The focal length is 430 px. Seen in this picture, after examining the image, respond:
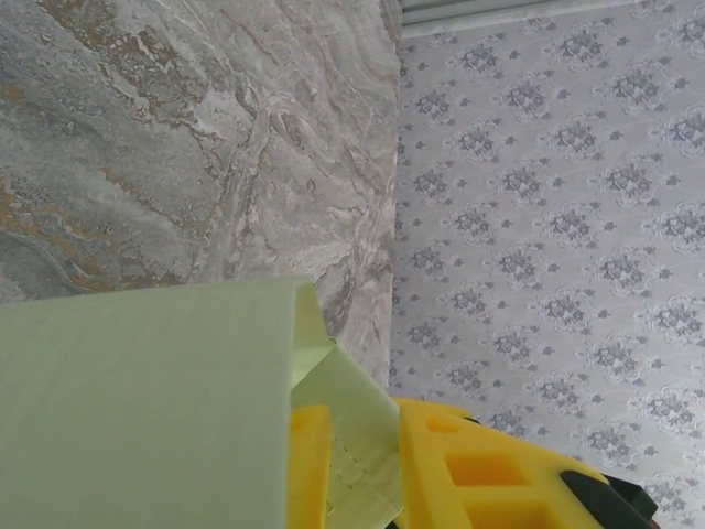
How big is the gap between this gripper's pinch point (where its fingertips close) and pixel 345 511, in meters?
0.023

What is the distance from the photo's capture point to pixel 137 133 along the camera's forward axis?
22.2cm

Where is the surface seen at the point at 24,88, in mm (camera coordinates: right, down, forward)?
(-135, -72, 173)

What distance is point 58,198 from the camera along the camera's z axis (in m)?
0.188

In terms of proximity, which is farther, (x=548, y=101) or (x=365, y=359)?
(x=548, y=101)

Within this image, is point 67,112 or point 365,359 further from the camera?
point 365,359

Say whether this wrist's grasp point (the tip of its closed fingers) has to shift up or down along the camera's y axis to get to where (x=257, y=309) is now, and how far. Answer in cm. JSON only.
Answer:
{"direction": "up", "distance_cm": 2.8}

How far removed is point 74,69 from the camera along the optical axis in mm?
190

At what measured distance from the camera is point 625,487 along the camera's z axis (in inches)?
5.81

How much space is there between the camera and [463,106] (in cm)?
62.2

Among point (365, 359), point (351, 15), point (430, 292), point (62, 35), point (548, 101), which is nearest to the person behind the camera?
point (62, 35)

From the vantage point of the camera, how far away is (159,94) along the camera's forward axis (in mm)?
232

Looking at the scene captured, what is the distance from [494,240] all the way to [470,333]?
13.9cm

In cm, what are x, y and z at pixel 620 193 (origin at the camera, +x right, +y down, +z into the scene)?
(33.6, -9.2, 54.7)

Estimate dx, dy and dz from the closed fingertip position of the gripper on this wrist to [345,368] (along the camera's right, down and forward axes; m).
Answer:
(-0.004, -0.012, 0.005)

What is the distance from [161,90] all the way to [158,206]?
0.206 feet

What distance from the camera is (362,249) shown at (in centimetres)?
50.3

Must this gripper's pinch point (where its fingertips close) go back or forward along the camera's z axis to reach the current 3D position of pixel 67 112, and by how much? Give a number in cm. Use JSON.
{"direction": "forward", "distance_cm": 9.6}

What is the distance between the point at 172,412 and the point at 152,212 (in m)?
0.208

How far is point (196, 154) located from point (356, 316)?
28.5cm

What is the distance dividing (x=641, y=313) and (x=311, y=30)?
512 millimetres

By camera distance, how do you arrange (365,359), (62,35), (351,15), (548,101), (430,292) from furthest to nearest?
(430,292) → (548,101) → (365,359) → (351,15) → (62,35)

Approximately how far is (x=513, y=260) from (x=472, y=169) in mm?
144

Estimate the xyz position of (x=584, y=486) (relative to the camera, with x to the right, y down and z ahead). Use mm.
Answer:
(31, 30, 58)

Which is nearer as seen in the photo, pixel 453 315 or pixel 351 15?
pixel 351 15

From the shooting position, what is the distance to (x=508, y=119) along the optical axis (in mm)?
598

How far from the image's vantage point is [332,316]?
1.450ft
